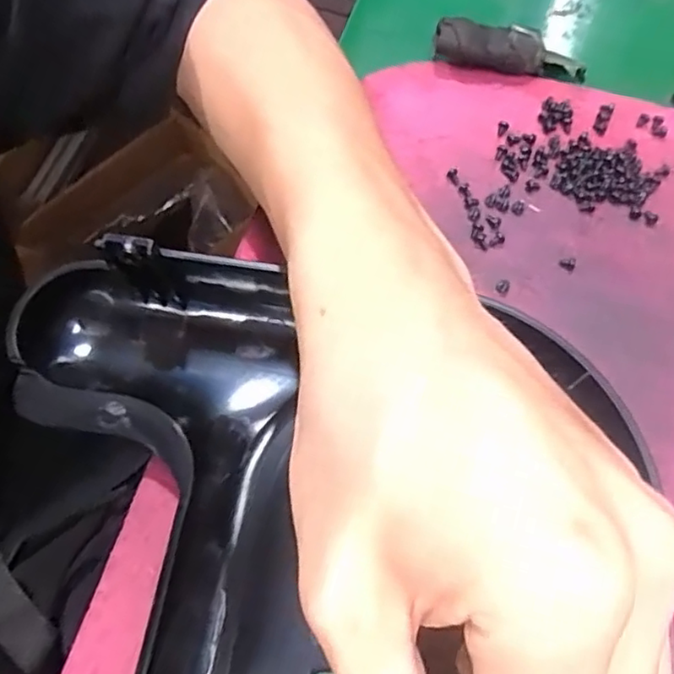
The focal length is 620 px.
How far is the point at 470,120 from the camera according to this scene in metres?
0.27

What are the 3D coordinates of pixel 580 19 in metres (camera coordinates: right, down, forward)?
(0.130, -0.168, 0.302)

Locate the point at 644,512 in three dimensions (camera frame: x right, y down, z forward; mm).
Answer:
(56, 31, 109)

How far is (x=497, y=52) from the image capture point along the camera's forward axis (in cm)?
27.1

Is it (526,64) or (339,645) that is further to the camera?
(526,64)

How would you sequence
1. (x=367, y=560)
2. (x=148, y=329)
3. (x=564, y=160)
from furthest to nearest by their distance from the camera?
1. (x=564, y=160)
2. (x=148, y=329)
3. (x=367, y=560)

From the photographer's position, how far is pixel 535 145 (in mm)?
263

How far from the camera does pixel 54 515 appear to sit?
373 mm

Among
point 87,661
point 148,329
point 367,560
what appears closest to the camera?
point 367,560

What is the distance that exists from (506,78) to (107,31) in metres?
0.17

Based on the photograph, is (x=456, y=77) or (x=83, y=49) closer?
(x=83, y=49)

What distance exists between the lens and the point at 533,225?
0.25 meters

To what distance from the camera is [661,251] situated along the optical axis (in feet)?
0.81

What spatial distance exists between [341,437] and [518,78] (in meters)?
0.22

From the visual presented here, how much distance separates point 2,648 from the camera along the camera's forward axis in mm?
369

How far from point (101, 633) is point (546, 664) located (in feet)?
0.51

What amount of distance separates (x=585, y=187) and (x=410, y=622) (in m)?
0.20

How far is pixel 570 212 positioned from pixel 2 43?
23.1 cm

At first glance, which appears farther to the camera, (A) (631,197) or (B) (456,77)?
(B) (456,77)

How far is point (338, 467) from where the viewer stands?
0.13m

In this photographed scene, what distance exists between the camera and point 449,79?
27.9 cm

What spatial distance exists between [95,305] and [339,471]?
13.6 centimetres

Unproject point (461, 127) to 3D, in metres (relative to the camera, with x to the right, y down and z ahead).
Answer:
(0.058, -0.095, 0.267)
